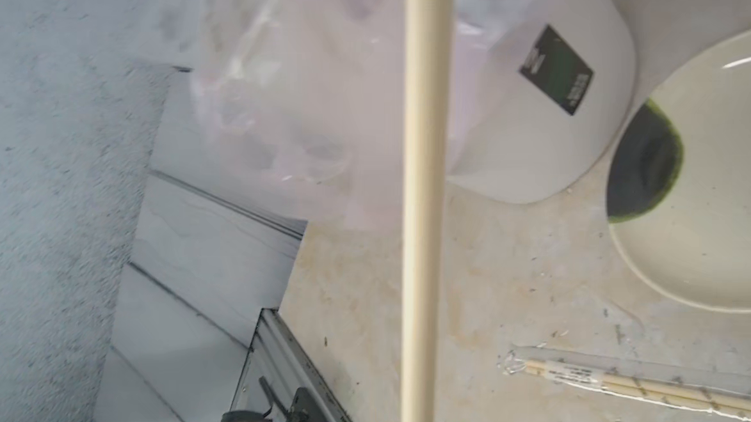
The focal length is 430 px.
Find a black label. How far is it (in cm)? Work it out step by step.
Position in the image: (555, 69)
Endpoints: (542, 91), (574, 52)
Size in pixels = sqrt((574 - 542)^2 + (91 - 52)^2) = 50 px
Real size ≈ 2.8 cm
Depth = focal length * real size / size in pixels = 430 * 2.8 / 50 = 24.1 cm
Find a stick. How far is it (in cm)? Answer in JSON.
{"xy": [431, 80], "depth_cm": 5.5}
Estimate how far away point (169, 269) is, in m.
0.62
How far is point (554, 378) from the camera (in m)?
0.31
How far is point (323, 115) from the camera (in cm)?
20.0
